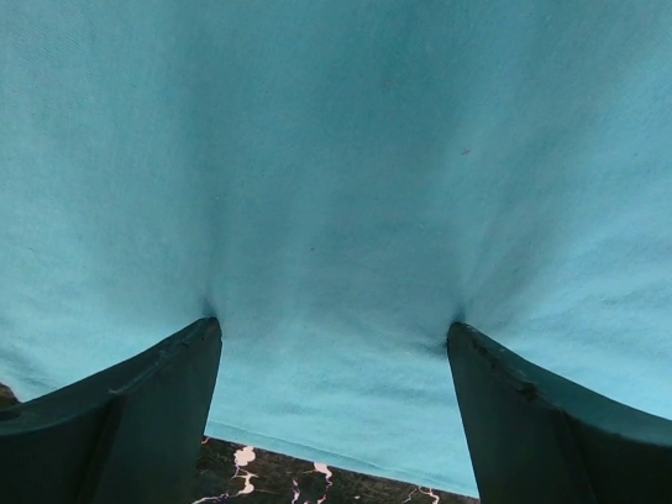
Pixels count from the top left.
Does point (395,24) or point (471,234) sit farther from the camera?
point (471,234)

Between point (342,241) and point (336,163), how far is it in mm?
23 mm

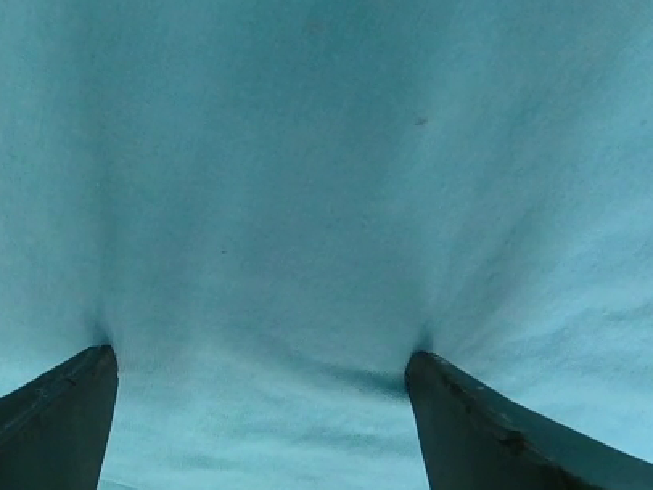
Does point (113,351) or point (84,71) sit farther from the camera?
point (113,351)

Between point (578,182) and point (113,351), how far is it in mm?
104 mm

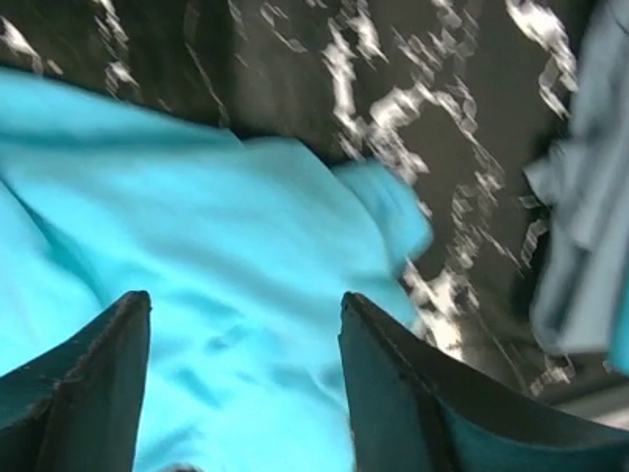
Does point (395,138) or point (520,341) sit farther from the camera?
point (520,341)

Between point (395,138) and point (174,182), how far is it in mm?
116 mm

